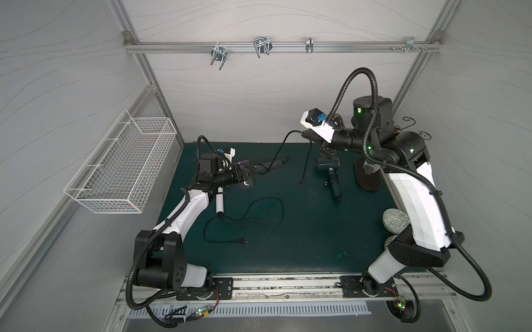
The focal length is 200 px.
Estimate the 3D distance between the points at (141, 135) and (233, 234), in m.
0.56
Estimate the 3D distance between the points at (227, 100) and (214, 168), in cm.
49.4
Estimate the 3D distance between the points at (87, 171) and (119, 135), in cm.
16.3
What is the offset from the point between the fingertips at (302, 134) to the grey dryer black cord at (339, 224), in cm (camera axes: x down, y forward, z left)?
36.4, 33.2, -21.8
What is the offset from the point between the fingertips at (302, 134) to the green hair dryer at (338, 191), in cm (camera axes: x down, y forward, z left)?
22.4, 40.6, -23.7
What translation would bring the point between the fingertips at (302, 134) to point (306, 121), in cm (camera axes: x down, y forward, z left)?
-1.1, -12.0, 1.0
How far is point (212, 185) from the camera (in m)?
0.64
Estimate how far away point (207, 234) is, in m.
0.89
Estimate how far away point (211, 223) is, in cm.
91.9
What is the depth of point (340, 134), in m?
0.48
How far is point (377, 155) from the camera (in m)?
0.41
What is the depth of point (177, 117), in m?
1.12
